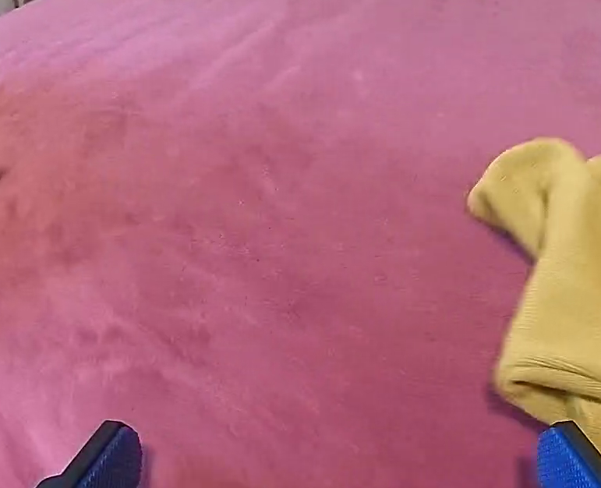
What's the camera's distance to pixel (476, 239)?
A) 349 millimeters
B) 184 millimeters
B) 184 millimeters
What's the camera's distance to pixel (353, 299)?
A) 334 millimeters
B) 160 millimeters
B) 160 millimeters
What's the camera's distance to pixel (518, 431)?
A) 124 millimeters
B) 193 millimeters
A) 124 millimeters
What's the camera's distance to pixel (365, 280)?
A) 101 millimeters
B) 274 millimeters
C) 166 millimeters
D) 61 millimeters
C) 166 millimeters
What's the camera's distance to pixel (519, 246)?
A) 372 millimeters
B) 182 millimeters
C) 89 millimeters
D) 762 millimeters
B) 182 millimeters
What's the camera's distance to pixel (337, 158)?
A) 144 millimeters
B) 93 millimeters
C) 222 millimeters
C) 222 millimeters
